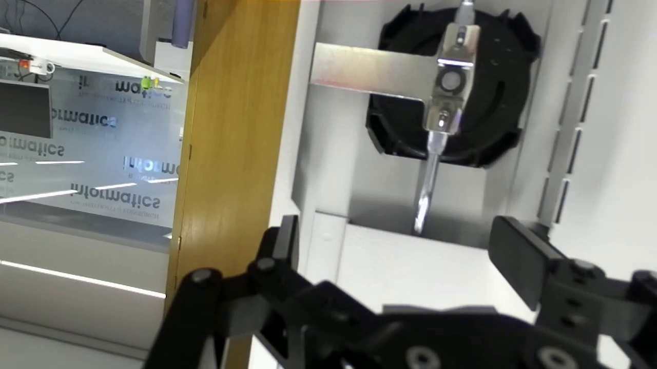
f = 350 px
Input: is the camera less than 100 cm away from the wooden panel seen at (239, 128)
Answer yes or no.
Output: No.
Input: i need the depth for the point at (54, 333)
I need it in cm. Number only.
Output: 279.1
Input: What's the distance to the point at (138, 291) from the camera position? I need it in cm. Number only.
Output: 270.9
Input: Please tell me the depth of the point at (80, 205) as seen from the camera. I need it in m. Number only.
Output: 2.768
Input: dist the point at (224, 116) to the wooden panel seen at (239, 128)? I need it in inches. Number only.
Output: 5.4
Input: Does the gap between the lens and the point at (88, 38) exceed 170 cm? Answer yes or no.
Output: Yes.
